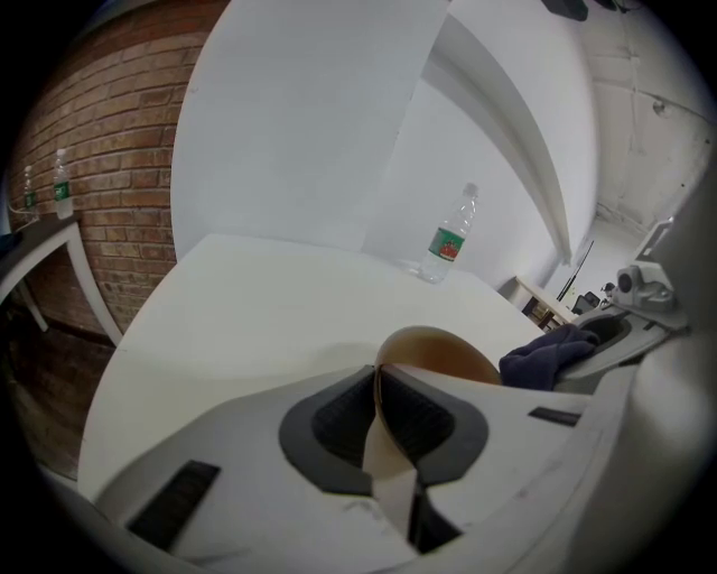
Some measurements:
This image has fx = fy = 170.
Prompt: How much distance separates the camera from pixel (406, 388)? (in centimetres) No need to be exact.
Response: 8 centimetres

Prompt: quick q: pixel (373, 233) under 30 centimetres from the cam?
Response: no

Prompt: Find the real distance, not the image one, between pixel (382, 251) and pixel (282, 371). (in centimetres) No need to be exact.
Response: 39 centimetres

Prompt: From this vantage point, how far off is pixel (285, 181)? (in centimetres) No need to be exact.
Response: 27 centimetres

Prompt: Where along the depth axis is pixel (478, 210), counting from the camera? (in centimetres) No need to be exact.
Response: 59 centimetres

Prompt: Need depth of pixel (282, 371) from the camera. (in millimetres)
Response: 140 millimetres

